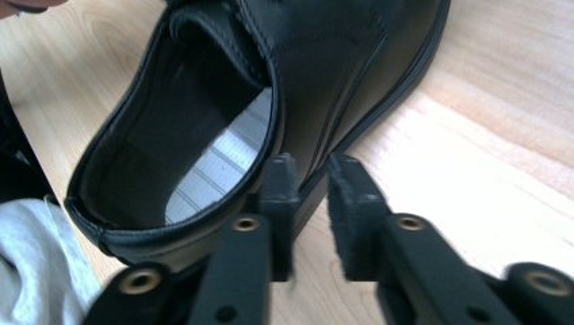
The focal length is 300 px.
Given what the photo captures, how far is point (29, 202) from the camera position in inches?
11.56

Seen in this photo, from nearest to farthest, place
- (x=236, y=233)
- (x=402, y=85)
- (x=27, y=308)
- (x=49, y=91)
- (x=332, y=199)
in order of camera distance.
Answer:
1. (x=236, y=233)
2. (x=332, y=199)
3. (x=402, y=85)
4. (x=27, y=308)
5. (x=49, y=91)

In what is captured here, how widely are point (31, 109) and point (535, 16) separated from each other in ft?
1.415

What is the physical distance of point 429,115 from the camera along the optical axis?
172 mm

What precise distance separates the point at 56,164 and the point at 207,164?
0.167 m

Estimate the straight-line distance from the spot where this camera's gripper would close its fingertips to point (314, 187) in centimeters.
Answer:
5.0

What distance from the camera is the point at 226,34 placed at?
116 millimetres

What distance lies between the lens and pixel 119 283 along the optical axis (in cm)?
5.7

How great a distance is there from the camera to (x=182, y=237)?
0.097 meters

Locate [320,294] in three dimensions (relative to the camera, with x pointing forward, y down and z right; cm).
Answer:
(15.9, 7.2, 1.8)

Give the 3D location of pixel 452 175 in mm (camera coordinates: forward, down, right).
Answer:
(157, 7, 90)

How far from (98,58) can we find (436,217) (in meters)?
0.331

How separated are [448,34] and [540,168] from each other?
9.5 centimetres

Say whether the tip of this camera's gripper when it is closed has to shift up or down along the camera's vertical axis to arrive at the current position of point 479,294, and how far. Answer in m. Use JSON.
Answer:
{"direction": "down", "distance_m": 0.016}

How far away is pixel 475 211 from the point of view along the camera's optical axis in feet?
0.487

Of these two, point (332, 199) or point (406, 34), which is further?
point (406, 34)

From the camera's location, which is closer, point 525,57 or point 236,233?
point 236,233

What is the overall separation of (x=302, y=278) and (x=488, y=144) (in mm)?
124

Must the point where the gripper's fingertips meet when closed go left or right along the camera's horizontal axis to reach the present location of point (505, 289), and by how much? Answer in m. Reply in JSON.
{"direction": "right", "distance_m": 0.035}

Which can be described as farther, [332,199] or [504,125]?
[504,125]

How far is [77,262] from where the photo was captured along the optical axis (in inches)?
9.10

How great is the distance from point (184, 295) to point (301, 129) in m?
0.072

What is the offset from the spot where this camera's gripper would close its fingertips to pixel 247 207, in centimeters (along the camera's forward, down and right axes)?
(-2.5, 0.7, -2.0)

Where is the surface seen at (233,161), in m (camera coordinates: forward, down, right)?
(0.195, 0.000, -0.035)

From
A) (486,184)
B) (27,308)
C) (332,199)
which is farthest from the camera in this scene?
(27,308)

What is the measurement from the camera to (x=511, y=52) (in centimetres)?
16.9

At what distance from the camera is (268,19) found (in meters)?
0.112
